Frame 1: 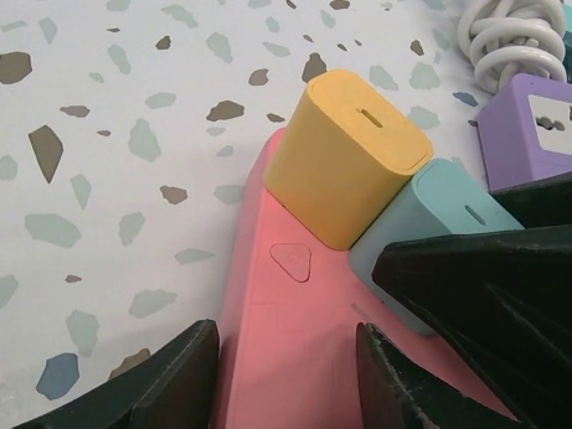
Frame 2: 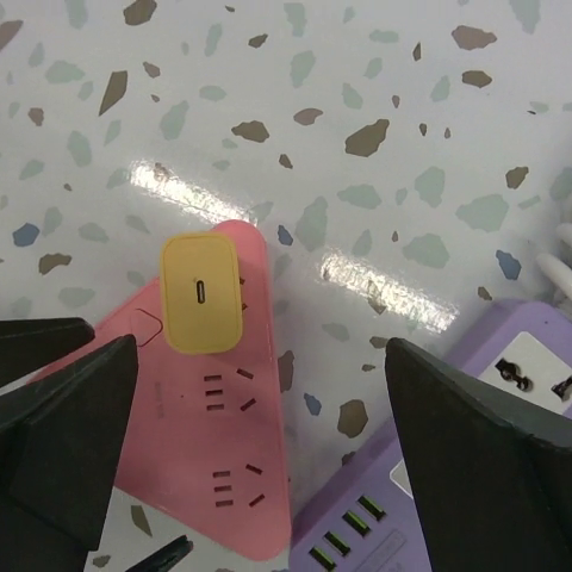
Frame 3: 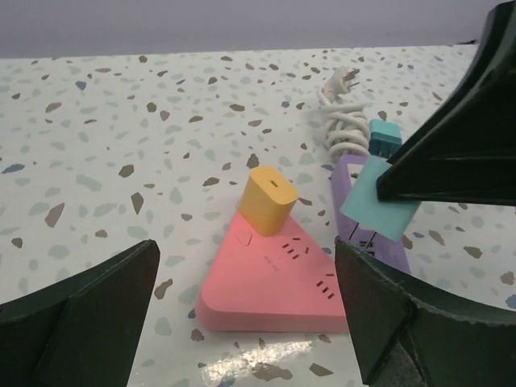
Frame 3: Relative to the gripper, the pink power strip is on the right.
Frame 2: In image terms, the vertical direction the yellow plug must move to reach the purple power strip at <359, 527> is down.
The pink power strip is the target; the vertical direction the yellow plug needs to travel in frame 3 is down.
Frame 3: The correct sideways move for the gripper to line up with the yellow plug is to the right.
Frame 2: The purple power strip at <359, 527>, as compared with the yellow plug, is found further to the right in the image.
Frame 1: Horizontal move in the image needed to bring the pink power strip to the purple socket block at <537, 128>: right.
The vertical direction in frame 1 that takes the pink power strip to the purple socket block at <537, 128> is up.
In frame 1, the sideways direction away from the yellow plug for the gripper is left.
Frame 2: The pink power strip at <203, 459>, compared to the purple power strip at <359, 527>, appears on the left side in the image.
